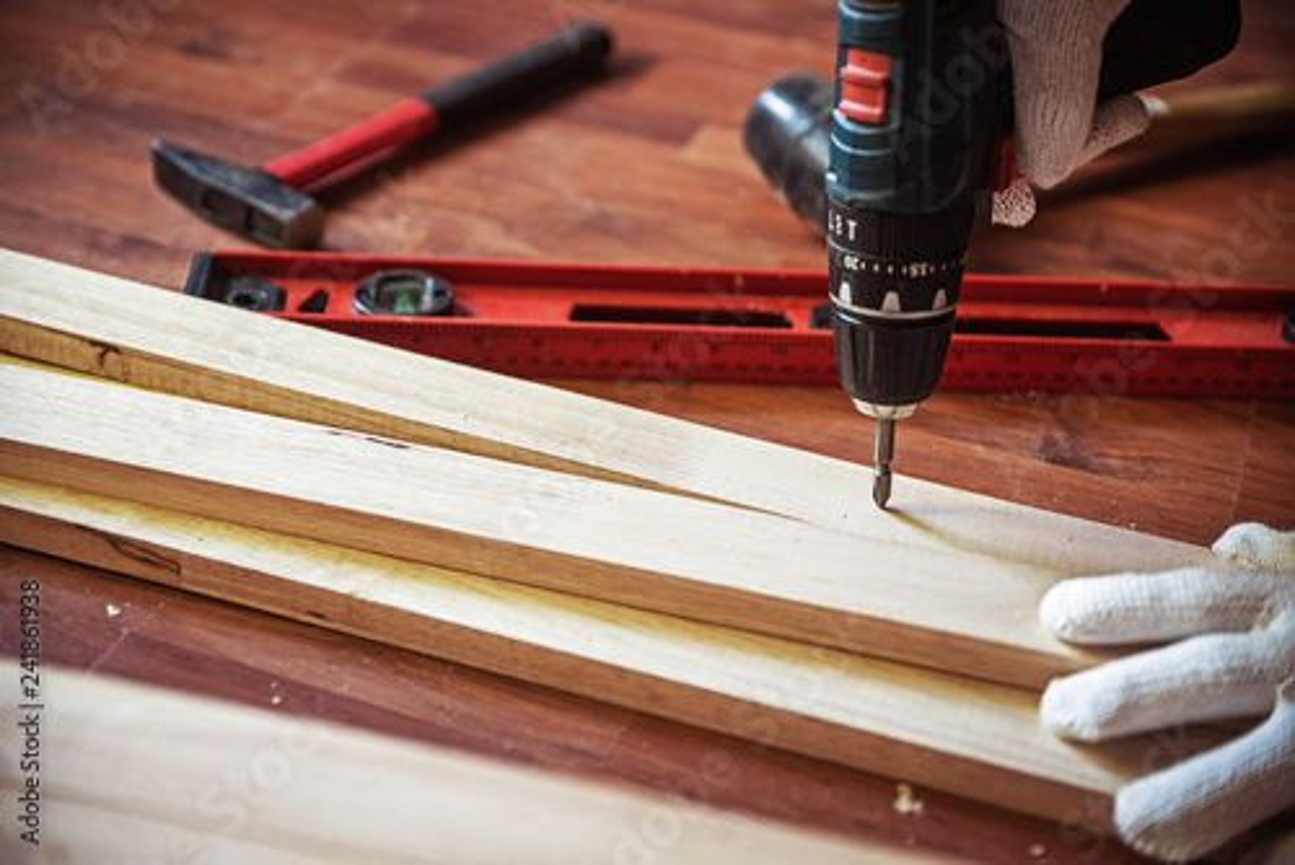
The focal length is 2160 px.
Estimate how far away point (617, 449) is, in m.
0.910
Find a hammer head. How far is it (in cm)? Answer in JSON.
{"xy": [239, 198], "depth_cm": 107.2}
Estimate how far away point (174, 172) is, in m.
1.097
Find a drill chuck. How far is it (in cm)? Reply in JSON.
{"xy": [894, 301], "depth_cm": 81.6}
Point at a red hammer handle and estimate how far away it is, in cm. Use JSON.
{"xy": [449, 104], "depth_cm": 116.5}
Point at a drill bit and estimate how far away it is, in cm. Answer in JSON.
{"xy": [884, 462], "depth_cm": 87.5}
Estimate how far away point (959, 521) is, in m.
0.890
